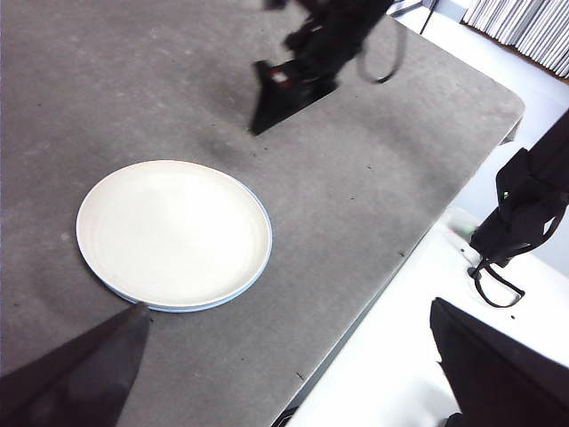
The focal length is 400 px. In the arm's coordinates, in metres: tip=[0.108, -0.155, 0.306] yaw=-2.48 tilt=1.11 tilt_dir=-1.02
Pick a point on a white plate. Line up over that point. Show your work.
White plate: at (173, 233)
Spot straight below the gripper: below the picture
Error right in the picture ≈ -0.084 m
Error up in the picture ≈ 0.239 m
Picture right, in the arm's axes = (cos(yaw), sin(yaw)) = (cos(-2.48), sin(-2.48)) = (-0.789, -0.614)
Picture up, in the arm's axes = (-sin(yaw), cos(yaw)) = (0.614, -0.789)
Move = error right × picture right + error up × picture up = -0.084 × (-0.789, -0.614) + 0.239 × (0.614, -0.789) = (0.213, -0.137) m
Target = tip + move = (0.108, -0.155) + (0.213, -0.137) = (0.321, -0.292) m
Distance to move = √(0.213² + (-0.137)²) = 0.253 m
Already lined up (within 0.02 m)? 0.253 ≥ 0.02, so no
